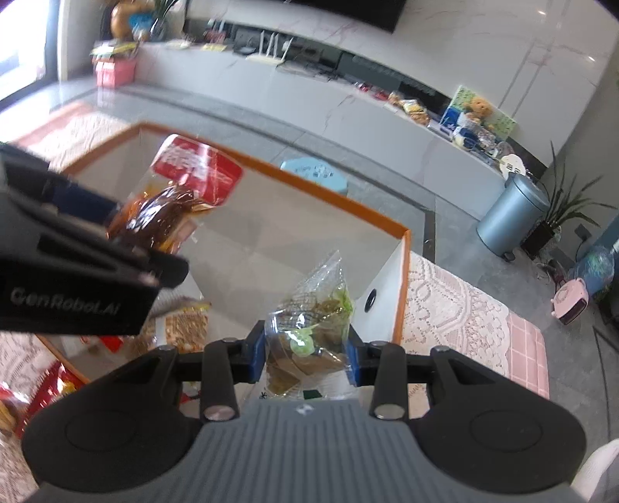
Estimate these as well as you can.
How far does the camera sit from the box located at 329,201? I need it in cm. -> I'd estimate 23.7 centimetres.
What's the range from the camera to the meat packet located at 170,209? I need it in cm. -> Roughly 13.9 centimetres.
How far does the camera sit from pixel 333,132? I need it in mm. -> About 1426 millimetres.
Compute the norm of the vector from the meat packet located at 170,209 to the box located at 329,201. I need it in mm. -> Looks like 135 millimetres.
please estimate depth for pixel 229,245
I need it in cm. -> 30.6 centimetres.
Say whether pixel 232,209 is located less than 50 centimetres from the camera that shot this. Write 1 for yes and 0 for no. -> 1
